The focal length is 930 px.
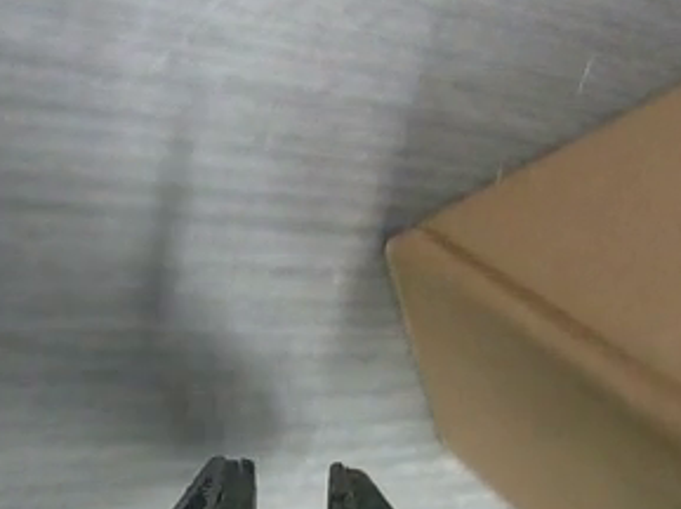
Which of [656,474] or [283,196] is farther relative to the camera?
[283,196]

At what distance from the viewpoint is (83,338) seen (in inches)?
5.23

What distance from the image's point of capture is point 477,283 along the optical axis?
0.437ft

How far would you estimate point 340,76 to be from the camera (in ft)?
0.457

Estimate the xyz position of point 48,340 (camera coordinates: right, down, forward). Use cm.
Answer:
(-4.2, 1.2, 13.0)

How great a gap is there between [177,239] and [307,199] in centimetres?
2.1

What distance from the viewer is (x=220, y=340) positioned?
0.475ft

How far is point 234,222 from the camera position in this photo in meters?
0.139

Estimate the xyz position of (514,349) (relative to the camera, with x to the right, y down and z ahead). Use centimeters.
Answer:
(2.4, 1.3, 12.7)

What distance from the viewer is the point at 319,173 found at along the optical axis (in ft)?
0.470

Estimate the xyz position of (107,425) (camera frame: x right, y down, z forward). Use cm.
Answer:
(-3.6, 2.6, 14.0)

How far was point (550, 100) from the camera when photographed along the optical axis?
0.527 ft

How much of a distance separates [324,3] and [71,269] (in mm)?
51

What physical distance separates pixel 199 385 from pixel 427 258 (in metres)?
0.041

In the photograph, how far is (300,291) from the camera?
0.489 feet

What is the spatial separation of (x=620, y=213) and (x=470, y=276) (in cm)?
2.5

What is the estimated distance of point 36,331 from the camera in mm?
129

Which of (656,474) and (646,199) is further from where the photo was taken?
(646,199)

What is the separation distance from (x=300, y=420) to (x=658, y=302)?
0.066 m

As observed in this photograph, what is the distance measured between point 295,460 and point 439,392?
2.8 centimetres

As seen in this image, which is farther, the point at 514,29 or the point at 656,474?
the point at 514,29
